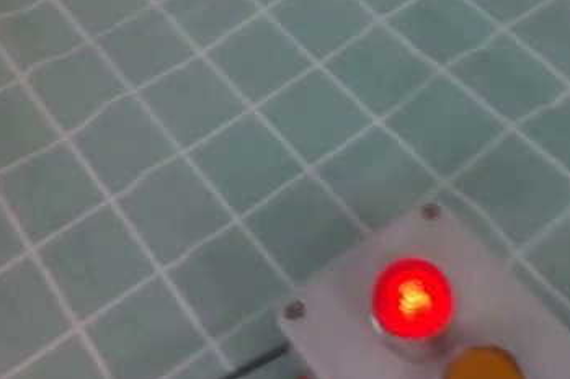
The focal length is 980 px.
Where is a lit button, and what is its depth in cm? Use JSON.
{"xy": [414, 298], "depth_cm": 32.2}
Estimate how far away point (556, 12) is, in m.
0.491
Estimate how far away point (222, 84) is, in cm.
49.4
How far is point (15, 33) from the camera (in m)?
0.540
